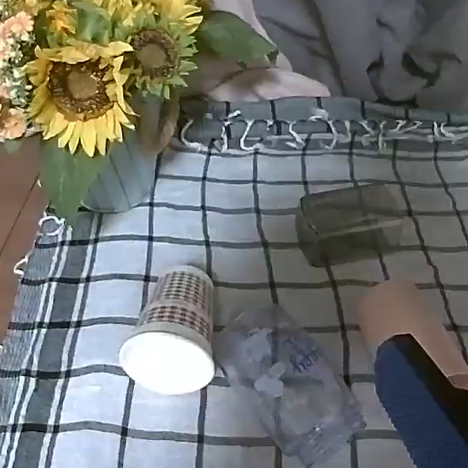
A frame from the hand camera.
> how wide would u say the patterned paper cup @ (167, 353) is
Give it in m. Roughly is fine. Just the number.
0.06
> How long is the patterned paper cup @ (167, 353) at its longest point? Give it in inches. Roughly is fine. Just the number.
4
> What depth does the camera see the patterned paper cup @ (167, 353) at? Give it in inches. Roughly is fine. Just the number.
14
